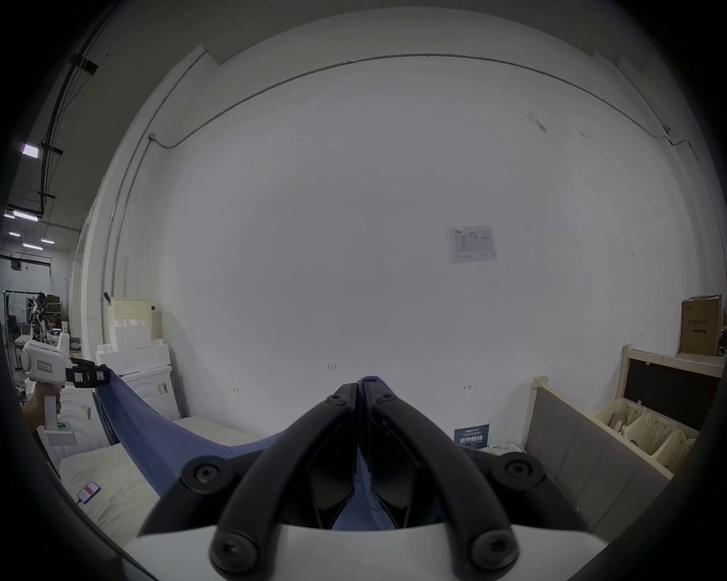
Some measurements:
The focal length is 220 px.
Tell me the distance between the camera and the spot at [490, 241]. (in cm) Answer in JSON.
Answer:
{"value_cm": 84.2}
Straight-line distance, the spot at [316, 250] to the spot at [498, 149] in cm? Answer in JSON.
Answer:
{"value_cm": 111.4}
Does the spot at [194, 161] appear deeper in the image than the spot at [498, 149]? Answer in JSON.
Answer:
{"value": true}
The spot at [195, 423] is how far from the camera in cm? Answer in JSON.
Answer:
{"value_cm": 90.9}
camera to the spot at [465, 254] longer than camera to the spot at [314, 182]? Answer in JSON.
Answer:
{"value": false}
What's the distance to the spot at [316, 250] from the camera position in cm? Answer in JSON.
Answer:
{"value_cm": 98.7}
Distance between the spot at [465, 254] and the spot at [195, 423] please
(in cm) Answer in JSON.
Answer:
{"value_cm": 181.0}
